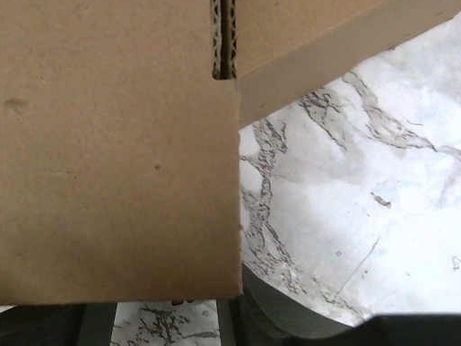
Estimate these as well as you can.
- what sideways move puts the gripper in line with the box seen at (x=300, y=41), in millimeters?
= right by 39
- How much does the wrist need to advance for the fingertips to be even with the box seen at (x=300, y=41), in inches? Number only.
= 0.5
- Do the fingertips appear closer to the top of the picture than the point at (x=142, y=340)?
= yes
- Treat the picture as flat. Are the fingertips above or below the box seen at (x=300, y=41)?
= below
